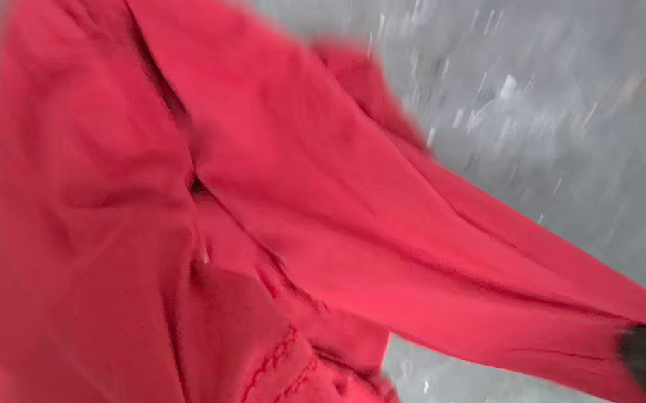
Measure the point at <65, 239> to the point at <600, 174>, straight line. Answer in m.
Best guess: 0.39 m.
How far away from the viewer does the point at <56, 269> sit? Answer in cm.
Looks like 18 cm.
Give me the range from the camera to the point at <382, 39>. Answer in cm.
Estimated at 34 cm.
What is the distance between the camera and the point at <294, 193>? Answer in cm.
Depth: 24 cm.
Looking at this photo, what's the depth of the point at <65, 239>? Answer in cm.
It's 19 cm away.
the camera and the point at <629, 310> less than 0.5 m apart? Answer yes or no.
Yes.
